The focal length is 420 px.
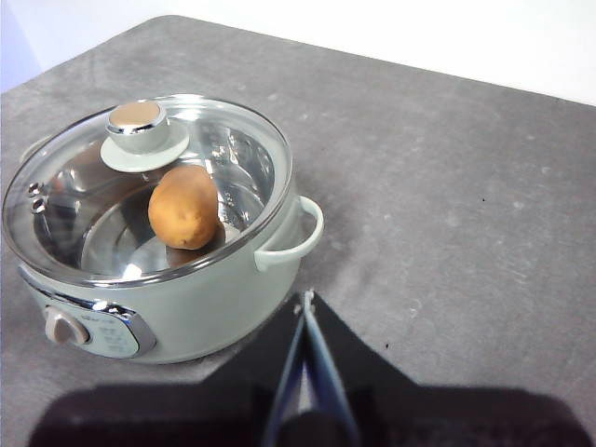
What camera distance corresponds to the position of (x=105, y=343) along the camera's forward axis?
320 mm

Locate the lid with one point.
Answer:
(150, 186)

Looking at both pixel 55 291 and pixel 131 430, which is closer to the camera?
pixel 131 430

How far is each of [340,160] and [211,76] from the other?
1.080ft

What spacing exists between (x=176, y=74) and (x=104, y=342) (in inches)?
22.76

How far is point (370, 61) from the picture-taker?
2.544 ft

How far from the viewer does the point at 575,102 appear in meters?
0.655

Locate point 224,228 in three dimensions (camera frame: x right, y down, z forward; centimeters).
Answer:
(-8.7, 0.7, 45.1)

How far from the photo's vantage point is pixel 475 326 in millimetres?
402

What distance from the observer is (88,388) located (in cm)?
37.3

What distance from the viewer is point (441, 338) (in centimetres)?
39.6

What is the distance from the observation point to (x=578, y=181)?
20.97 inches

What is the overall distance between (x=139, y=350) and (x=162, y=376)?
68 millimetres

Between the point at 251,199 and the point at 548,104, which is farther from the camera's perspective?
the point at 548,104

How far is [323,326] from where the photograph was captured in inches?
4.08

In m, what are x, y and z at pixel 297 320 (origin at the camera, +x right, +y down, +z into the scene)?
(-0.002, 0.025, 0.108)

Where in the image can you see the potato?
(184,206)

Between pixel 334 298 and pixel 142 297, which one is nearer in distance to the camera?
pixel 142 297

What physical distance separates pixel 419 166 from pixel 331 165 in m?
0.118
